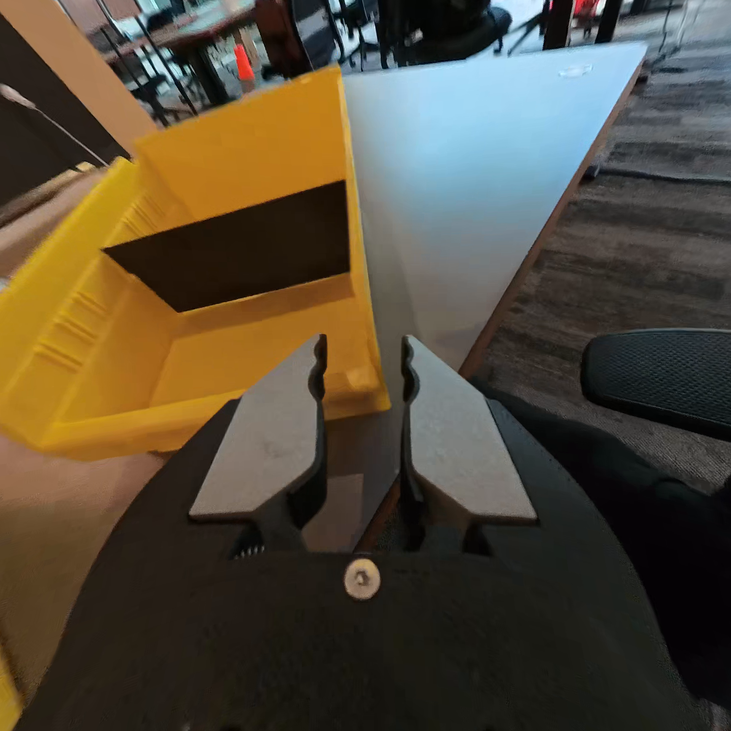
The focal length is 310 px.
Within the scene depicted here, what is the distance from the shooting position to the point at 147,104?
3544mm

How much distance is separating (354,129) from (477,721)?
0.574m

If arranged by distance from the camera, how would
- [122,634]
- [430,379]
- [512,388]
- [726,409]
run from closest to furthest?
[122,634], [430,379], [726,409], [512,388]

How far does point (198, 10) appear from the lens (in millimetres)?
2922

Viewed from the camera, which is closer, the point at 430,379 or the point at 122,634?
the point at 122,634

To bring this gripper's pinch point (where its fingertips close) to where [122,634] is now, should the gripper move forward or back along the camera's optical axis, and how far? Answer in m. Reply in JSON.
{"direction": "back", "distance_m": 0.106}

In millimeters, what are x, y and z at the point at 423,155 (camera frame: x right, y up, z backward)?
(69, 247, -360)

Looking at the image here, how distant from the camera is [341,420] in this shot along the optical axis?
19.7 centimetres

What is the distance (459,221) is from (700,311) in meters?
1.176

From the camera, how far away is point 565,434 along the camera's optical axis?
29.9cm

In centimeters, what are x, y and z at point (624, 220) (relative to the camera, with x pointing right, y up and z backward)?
(104.8, 58.8, -124.2)

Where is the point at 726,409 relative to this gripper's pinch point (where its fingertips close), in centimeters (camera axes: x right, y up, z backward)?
(24.2, -4.4, -5.2)

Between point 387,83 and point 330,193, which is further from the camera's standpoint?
point 387,83

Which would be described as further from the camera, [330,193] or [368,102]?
[368,102]

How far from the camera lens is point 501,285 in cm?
22.5

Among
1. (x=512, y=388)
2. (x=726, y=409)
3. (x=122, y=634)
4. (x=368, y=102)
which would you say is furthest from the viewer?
(x=512, y=388)

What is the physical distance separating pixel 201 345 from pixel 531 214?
0.992ft

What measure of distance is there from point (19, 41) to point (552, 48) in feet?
5.593

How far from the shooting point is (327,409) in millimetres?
162

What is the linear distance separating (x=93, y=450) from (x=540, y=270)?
4.576 ft

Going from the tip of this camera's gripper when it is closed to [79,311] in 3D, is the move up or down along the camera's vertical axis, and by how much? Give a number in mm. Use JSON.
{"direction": "up", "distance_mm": 22}

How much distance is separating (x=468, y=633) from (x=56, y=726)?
53 mm

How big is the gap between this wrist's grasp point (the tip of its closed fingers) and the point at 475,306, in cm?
10.8

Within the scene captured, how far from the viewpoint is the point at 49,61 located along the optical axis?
282 millimetres

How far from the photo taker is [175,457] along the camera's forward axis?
7.5 centimetres

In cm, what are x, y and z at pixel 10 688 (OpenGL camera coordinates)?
(-17.6, -16.0, -15.2)

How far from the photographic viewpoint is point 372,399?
16.1 cm
